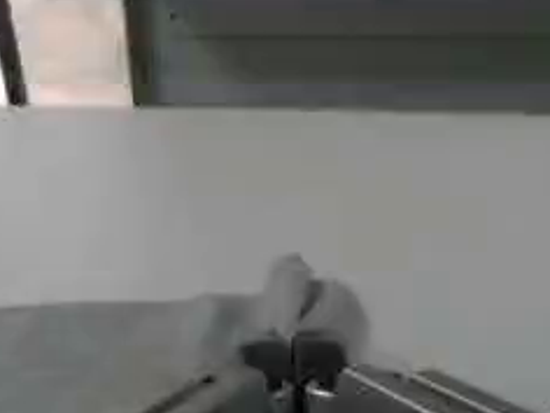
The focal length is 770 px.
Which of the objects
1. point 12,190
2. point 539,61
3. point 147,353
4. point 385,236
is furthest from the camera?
point 539,61

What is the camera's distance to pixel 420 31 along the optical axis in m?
1.223

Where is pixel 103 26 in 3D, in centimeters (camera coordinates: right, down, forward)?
(-29.7, -31.1, 133.0)

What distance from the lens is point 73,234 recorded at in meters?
0.281

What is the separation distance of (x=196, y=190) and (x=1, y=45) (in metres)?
0.625

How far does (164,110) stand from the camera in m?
0.369

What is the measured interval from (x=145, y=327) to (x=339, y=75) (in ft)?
3.561

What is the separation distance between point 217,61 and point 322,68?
0.178 metres

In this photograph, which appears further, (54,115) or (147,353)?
(54,115)

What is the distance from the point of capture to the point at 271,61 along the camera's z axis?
4.230 feet

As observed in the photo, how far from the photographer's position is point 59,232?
283mm

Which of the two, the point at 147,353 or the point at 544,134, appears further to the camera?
the point at 544,134

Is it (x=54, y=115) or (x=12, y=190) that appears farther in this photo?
(x=54, y=115)

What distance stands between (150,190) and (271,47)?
3.299ft

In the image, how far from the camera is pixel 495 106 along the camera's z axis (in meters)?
1.271

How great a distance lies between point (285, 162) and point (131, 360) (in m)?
0.125

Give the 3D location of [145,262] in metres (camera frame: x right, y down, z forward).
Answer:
(-0.044, 0.019, 0.265)

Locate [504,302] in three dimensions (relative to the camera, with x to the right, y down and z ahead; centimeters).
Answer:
(7.1, 3.0, 24.1)

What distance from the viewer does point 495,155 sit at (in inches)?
12.71

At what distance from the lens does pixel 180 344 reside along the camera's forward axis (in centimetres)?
23.2

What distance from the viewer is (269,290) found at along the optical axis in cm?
25.0

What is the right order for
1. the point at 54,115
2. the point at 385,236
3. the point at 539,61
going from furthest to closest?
the point at 539,61, the point at 54,115, the point at 385,236

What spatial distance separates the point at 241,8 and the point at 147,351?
108.2cm
